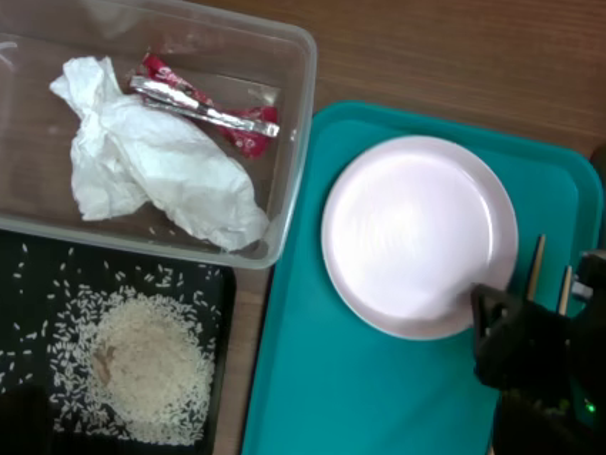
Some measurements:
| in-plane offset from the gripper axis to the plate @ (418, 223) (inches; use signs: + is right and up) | (5.3, -4.2) |
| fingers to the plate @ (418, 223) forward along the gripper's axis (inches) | 13.3 |
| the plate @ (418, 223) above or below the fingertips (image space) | above |
